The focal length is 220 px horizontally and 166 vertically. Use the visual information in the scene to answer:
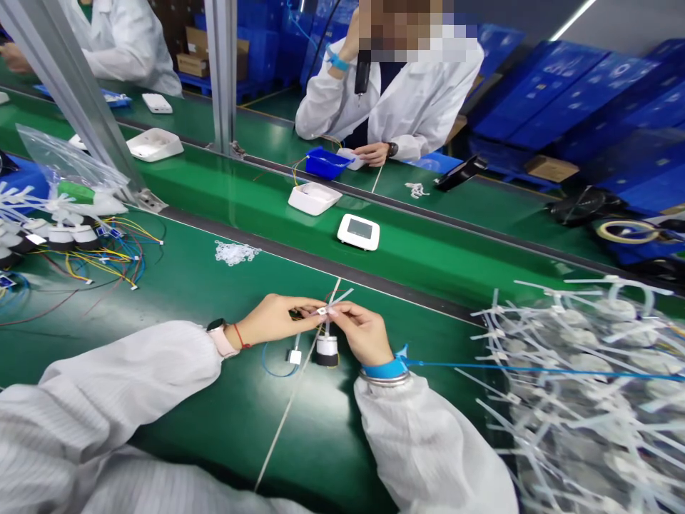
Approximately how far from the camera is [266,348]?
0.969ft

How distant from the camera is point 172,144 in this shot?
48.0 cm

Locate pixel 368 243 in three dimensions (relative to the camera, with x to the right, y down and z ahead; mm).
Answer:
(51, -38, 509)

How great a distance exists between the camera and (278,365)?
29.0 cm

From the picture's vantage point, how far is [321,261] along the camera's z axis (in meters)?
0.434

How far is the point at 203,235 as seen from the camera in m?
0.369

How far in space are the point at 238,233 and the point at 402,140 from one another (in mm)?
707

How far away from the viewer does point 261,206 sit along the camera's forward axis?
0.547 metres

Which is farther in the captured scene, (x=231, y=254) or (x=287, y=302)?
(x=231, y=254)

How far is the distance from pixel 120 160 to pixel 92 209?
0.122 m

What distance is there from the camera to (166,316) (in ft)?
0.873

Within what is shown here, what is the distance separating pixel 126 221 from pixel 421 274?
58.9 cm

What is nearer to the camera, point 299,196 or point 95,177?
point 95,177

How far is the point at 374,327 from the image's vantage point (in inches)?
12.32

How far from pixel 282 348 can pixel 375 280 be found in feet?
0.767

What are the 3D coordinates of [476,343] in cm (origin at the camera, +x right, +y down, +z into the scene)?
(21.6, 19.4, 45.2)

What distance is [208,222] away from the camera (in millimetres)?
408

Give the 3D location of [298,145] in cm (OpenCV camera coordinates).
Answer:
(-15.6, -53.7, 79.7)

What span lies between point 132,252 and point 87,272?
0.240 feet

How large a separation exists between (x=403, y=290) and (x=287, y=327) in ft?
0.864

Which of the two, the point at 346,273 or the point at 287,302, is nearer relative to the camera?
the point at 287,302
